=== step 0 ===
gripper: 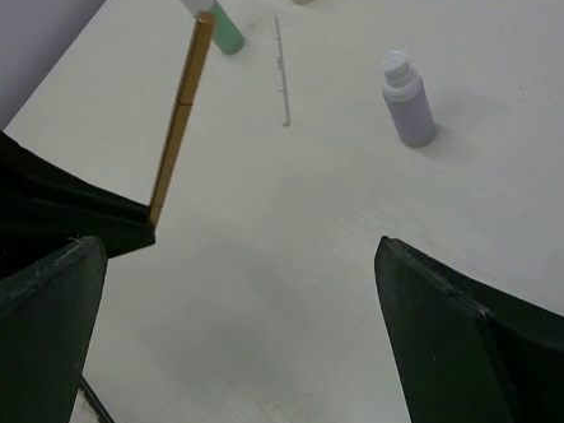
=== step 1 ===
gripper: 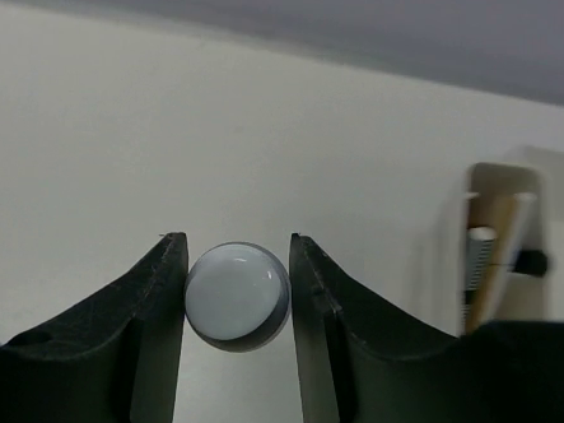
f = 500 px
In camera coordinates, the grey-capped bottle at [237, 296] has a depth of 123 mm.
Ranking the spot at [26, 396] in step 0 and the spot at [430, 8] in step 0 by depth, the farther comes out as the spot at [430, 8] in step 0.
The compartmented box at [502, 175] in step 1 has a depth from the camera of 298 mm.
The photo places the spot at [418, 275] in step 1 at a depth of 404 mm.
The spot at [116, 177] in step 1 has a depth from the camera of 408 mm.
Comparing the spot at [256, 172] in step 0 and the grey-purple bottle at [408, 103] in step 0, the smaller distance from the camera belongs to the grey-purple bottle at [408, 103] in step 0.
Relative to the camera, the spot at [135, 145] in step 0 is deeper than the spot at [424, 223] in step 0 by 161 mm.
